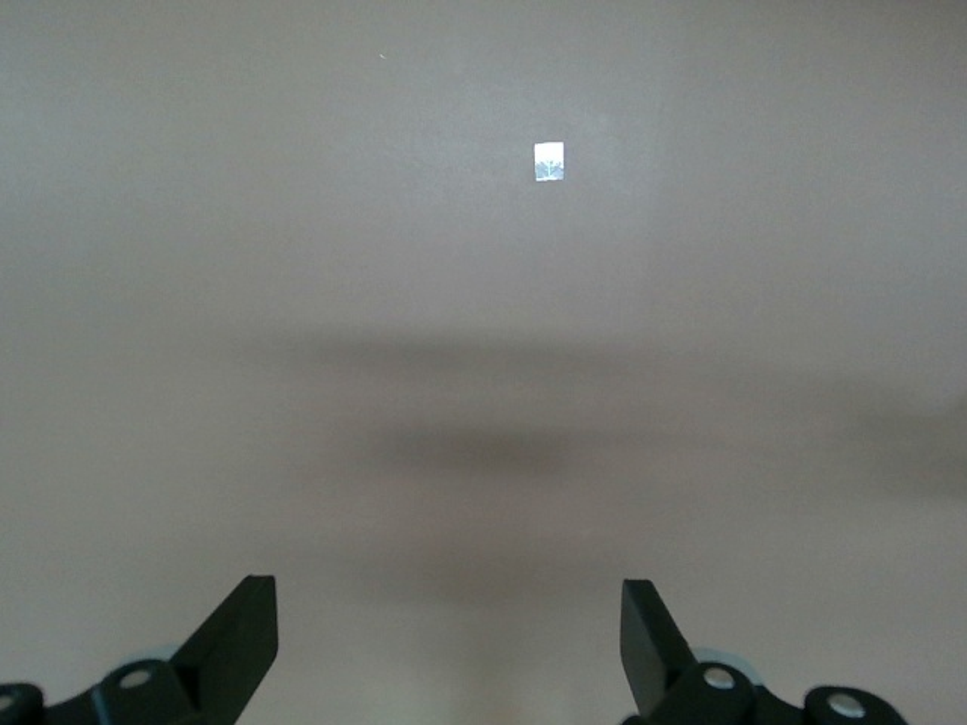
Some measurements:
Q: Tell me how the hand must move, in its own frame, to be at the small pale tag.
A: Approximately 6.3cm to the right, 20.9cm up and 35.5cm forward.
